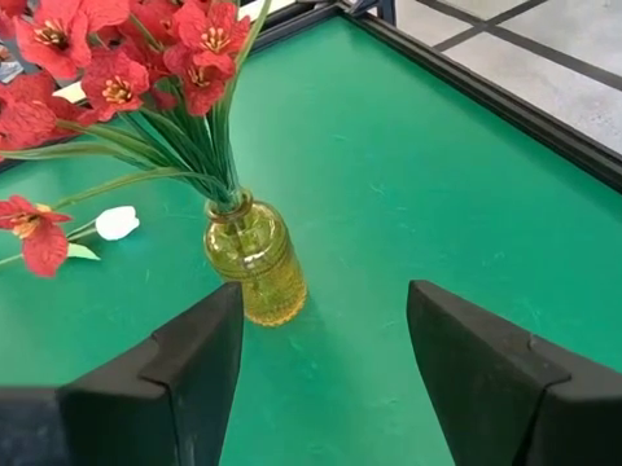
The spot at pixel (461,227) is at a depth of 0.39 m.
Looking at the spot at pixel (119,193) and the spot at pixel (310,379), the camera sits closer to the spot at pixel (310,379).
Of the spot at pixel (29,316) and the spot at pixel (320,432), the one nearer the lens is the spot at pixel (320,432).
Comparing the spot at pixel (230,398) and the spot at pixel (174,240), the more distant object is the spot at pixel (174,240).
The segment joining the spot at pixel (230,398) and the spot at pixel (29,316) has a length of 0.43 m.
